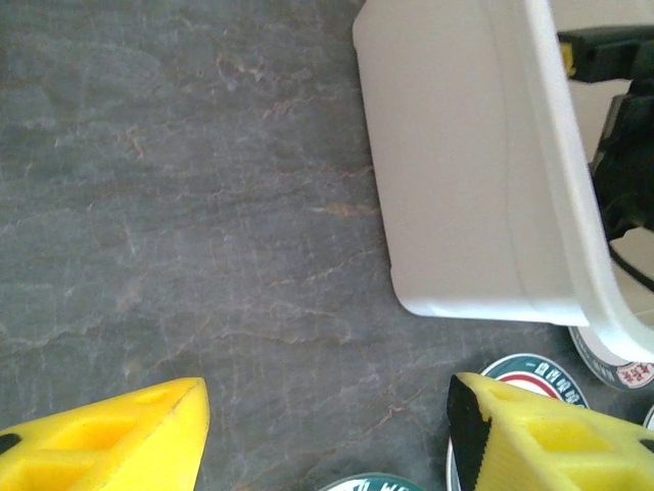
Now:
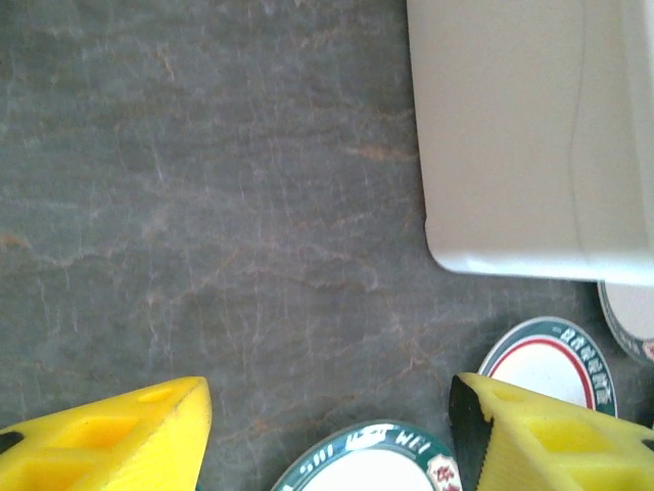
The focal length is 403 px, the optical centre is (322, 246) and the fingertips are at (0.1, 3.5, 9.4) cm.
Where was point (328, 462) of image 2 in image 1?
out of view
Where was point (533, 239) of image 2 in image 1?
[487, 287]
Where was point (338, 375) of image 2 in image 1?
[318, 430]
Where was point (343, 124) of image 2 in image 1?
[308, 185]
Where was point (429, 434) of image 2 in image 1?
[413, 483]
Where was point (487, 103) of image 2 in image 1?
[435, 161]
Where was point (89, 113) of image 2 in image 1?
[62, 196]
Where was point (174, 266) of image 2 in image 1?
[149, 336]
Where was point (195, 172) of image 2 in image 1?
[167, 243]
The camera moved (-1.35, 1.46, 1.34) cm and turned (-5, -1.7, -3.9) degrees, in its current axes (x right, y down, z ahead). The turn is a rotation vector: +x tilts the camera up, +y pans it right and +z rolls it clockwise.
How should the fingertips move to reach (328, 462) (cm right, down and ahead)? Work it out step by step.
Same point in image 1: out of view, so can't triangulate
Depth ~ 26.3 cm
Right of the camera = (x - centre x) * depth / focal length = (328 - 322) * 26.3 / 403 = 0.4 cm
Down from the camera = (y - centre y) * depth / focal length = (462 - 246) * 26.3 / 403 = 14.1 cm
Offset = (right, down, depth) - fingertips = (0.4, 14.1, 26.3) - (0.1, 3.5, 9.4) = (0.3, 10.6, 16.9) cm
Between the fingers? no
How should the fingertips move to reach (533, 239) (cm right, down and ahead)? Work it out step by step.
Same point in image 1: (487, 287)
Lens distortion: small
With the camera's turn undone = (487, 287) rotated by (5, 1.7, 3.9) degrees = (498, 264)
Disparity in x = 498 - 533 = -35 px
Pixels from centre = 498 - 322 = 176 px
Depth = (focal length * move right - pixels from centre * move ahead) / disparity = (403 * (-1.35) - 176 * 1.34) / (-35) = (-544.05 - 235.84) / (-35) = -779.89 / (-35) = 22.3 cm
Right of the camera = (x - centre x) * depth / focal length = (533 - 322) * 22.3 / 403 = 11.7 cm
Down from the camera = (y - centre y) * depth / focal length = (239 - 246) * 22.3 / 403 = -0.4 cm
Offset = (right, down, depth) - fingertips = (11.7, -0.4, 22.3) - (0.1, 3.5, 9.4) = (11.6, -3.9, 12.9) cm
Between the fingers? no
